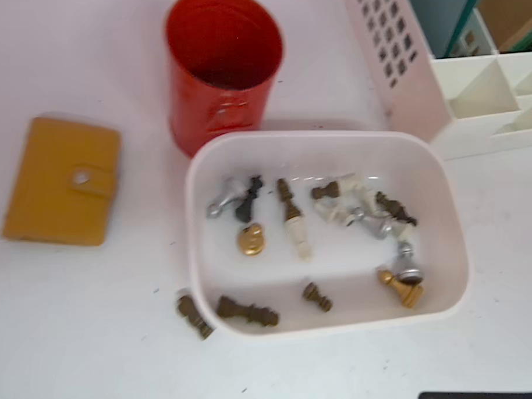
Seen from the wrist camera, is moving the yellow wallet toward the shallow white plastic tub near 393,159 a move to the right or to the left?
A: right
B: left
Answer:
A
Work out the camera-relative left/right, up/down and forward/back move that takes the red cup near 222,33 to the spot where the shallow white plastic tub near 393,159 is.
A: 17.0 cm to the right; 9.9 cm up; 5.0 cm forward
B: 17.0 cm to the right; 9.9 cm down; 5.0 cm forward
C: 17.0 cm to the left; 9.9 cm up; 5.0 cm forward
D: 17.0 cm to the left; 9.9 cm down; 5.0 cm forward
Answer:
B
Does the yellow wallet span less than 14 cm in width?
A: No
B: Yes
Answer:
B
